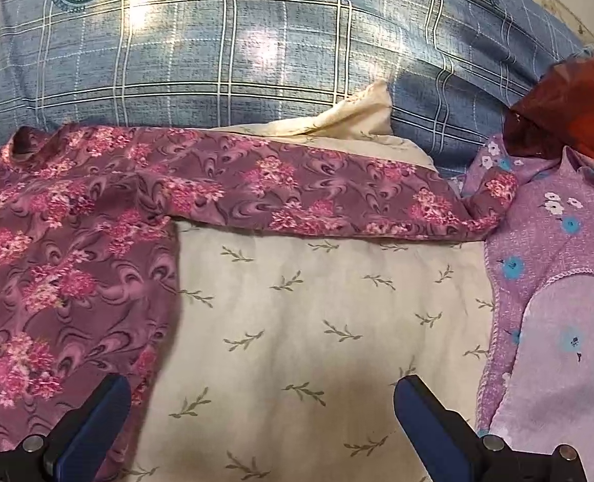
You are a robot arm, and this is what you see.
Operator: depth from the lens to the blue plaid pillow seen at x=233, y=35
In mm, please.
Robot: 361 millimeters.
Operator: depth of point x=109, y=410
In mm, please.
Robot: 74 millimeters.
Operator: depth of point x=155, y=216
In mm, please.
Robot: 247 millimeters.
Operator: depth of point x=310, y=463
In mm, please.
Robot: 143 millimeters.
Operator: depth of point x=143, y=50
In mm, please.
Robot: 356 millimeters.
